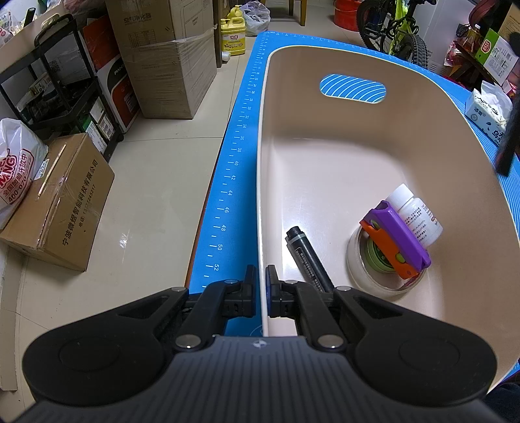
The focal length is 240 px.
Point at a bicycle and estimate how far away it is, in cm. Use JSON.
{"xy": [393, 29], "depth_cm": 66.9}
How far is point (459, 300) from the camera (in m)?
0.168
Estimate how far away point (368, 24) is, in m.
0.733
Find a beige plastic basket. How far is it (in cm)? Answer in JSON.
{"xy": [325, 156], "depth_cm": 27.6}
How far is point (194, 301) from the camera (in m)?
0.088
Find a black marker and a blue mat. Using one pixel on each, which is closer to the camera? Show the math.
Black marker: pixel (309, 256), depth ≈ 20.7 cm
Blue mat: pixel (237, 156), depth ≈ 27.0 cm
Depths: 20.7 < 27.0
Closer to the camera: black marker
